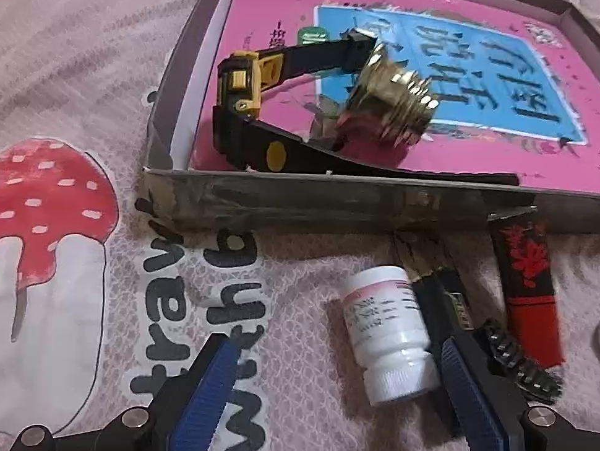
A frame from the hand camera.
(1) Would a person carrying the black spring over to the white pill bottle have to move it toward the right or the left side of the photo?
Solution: left
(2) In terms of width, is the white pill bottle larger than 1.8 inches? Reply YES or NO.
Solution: NO.
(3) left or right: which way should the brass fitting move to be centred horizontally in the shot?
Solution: left
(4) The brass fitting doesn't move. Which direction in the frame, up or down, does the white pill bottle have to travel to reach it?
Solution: up
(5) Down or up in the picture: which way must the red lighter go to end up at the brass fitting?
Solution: up
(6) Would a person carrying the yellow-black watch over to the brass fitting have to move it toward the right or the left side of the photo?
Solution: right
